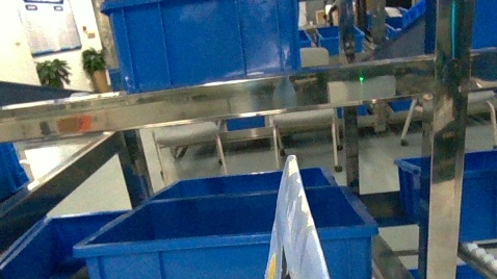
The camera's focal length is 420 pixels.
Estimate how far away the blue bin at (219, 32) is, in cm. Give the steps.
Real size ~ 32.6 cm
Edge pixels: (116, 46), (297, 23)
Size in pixels = sqrt((297 - 116)**2 + (46 - 23)**2) = 182 px
Distance from the camera = focal length * real size / size in pixels = 420 * 32.6 / 182 = 75.2 cm
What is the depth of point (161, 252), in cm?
64.5
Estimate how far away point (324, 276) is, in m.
0.09
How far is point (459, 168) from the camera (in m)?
0.49
